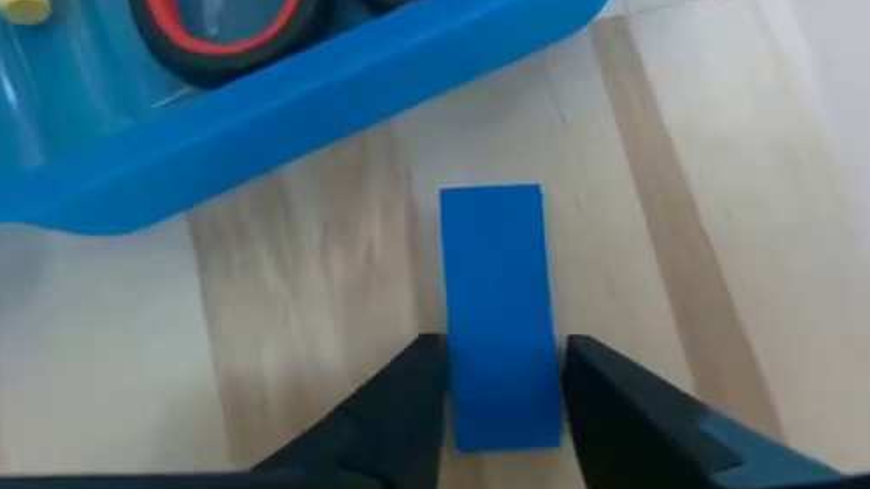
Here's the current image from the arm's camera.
wondering how long the blue eraser is
Measure in centimeters.
=> I'd guess 4.8 cm.
What's the actual width across the blue eraser? Measure in centimeters.
=> That'd be about 1.9 cm.
Find the depth of the blue eraser. Measure in centimeters.
=> The camera is 10.2 cm from the blue eraser.
